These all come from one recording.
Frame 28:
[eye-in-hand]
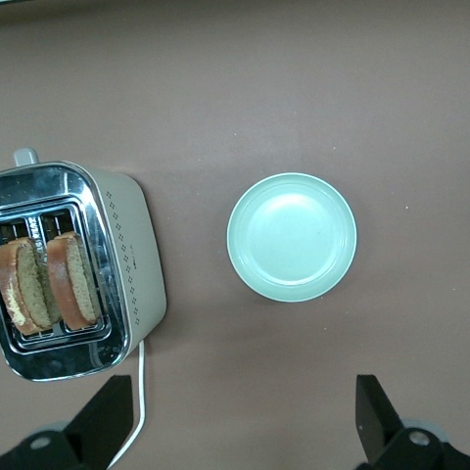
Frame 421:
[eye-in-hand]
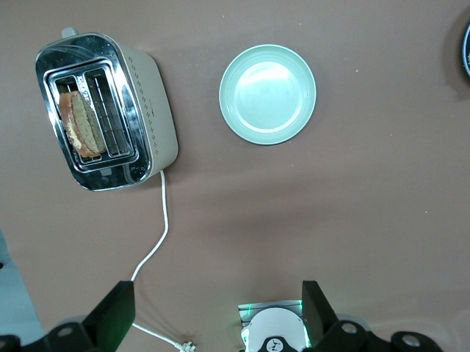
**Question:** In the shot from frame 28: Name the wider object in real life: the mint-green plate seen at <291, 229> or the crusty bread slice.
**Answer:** the mint-green plate

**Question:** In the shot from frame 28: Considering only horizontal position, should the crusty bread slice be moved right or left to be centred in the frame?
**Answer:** right

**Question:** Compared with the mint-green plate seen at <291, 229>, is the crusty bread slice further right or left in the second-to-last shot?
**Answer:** left

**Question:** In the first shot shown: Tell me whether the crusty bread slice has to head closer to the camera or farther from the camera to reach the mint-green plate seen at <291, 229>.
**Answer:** farther

